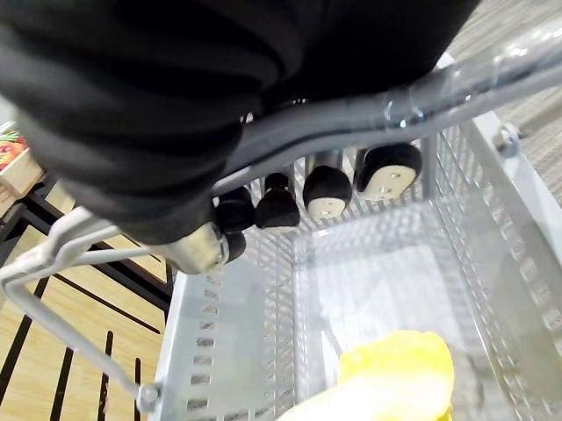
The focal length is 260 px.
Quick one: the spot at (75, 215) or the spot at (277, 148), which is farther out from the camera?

Between the spot at (277, 148) and the spot at (75, 215), the one lying at greater depth is the spot at (75, 215).

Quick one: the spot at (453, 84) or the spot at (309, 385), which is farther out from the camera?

Between the spot at (309, 385) and the spot at (453, 84), the one lying at greater depth is the spot at (309, 385).

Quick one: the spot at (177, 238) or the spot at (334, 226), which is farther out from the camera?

Between the spot at (334, 226) and the spot at (177, 238), the one lying at greater depth is the spot at (334, 226).

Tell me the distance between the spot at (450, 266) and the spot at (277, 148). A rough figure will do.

The spot at (277, 148) lies at a distance from the spot at (450, 266) of about 0.32 meters.

